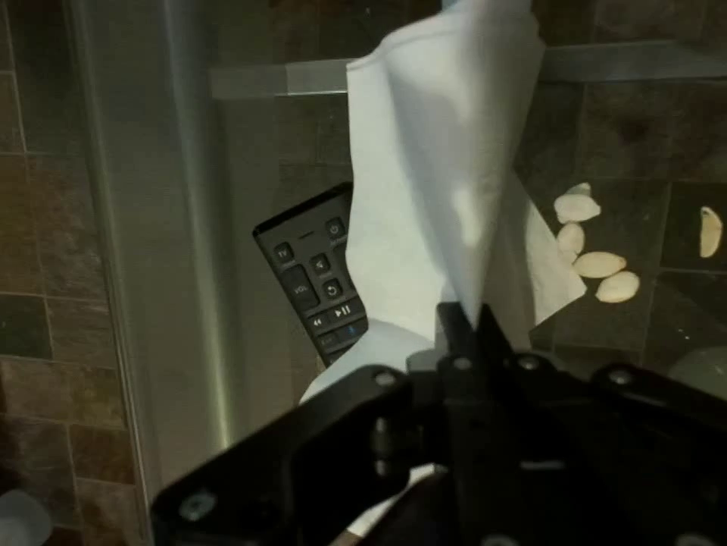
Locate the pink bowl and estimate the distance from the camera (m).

Not found

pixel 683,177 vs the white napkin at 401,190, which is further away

pixel 683,177

